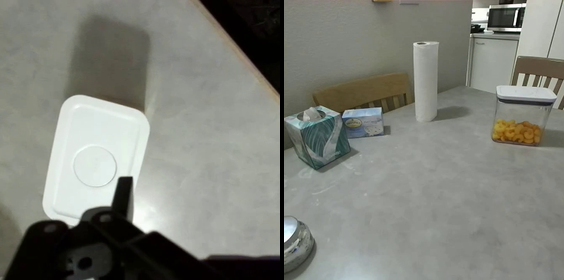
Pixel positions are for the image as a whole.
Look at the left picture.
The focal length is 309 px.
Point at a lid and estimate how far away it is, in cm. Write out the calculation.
Pixel: (96, 157)
Edge pixels: (50, 154), (137, 174)
Span in pixels = √((137 − 50)² + (174 − 154)²) = 89 px
Physical span ≈ 10.5 cm
Distance = focal length × physical span ÷ span in pixels = 309 × 10.5 ÷ 89 = 36.5 cm
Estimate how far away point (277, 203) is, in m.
0.562
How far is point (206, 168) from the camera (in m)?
0.542
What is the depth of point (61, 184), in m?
0.370
